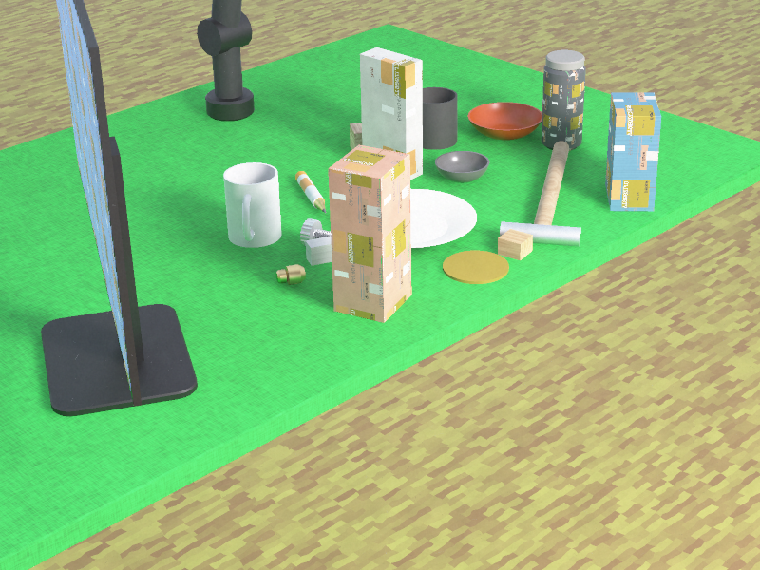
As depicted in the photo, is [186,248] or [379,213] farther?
[186,248]

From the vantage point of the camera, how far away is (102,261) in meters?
1.633

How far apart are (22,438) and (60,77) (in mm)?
3843

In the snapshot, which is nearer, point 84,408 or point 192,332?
point 84,408

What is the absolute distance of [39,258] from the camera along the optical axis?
77.90 inches

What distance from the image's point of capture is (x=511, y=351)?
3495 millimetres

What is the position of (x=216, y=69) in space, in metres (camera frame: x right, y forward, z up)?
(-0.274, 2.384, 0.360)

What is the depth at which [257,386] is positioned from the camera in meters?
1.681

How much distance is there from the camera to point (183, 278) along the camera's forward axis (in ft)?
6.295

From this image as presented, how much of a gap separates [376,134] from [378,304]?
1.517ft

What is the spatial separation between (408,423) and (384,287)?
1483 mm

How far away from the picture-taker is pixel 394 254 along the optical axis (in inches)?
70.43

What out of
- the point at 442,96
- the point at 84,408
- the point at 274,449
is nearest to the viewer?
the point at 84,408

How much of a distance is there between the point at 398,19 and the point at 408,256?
13.302 feet

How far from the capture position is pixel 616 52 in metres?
5.353

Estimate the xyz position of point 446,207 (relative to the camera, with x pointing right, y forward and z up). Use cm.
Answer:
(9.6, 207.1, 11.2)

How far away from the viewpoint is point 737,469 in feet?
10.010
